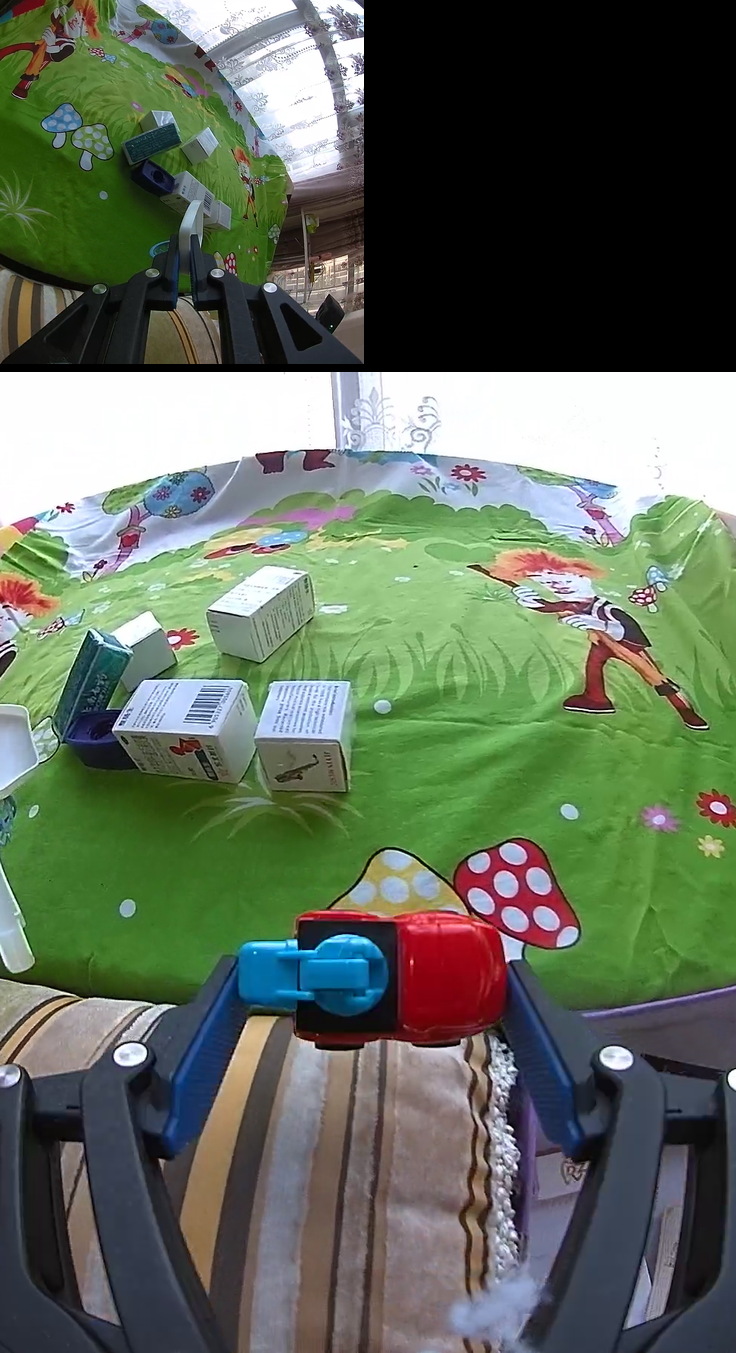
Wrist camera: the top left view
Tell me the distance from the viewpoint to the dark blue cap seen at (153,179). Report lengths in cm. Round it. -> about 21 cm
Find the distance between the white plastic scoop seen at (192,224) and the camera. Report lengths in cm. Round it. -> about 11 cm
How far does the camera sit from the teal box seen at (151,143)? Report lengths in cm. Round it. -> about 20 cm
